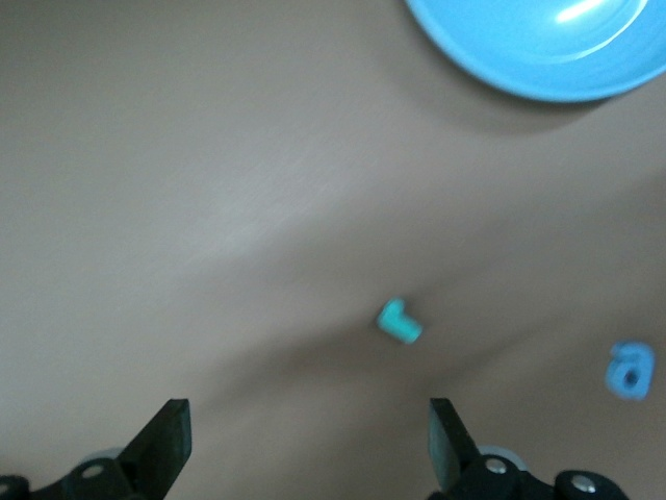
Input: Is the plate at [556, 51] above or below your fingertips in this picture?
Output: In the picture, the plate at [556, 51] is above the fingertips.
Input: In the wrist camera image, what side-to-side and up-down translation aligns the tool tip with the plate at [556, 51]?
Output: Translate 13.9 cm right and 17.4 cm up.
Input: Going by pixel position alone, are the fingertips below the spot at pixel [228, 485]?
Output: No.
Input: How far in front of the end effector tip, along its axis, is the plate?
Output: Approximately 8.6 cm.
